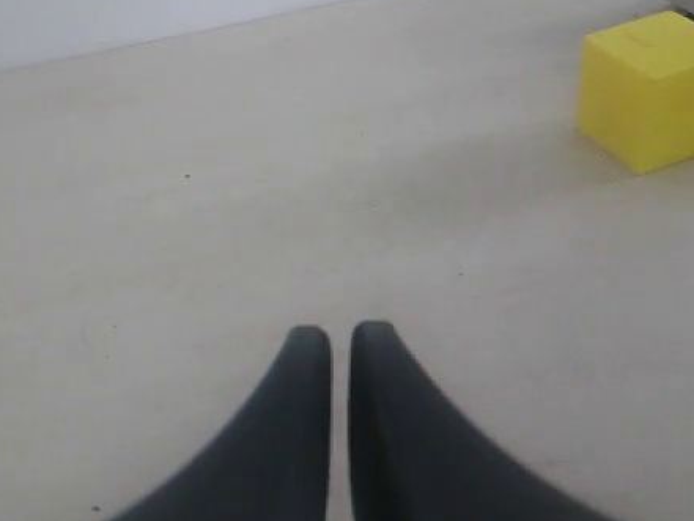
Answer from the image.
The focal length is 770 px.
Operator: Which is the closer of the two, the spot at pixel (x=14, y=90) or the spot at pixel (x=22, y=310)?
Robot: the spot at pixel (x=22, y=310)
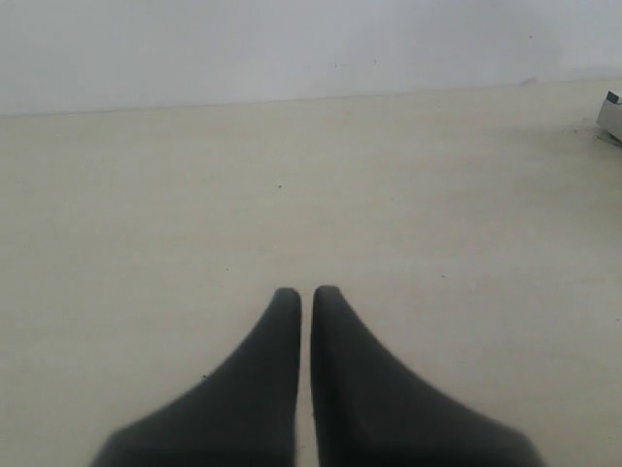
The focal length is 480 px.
Operator: Which is the closer of the two, the spot at pixel (x=531, y=309) or the spot at pixel (x=238, y=112)?
Robot: the spot at pixel (x=531, y=309)
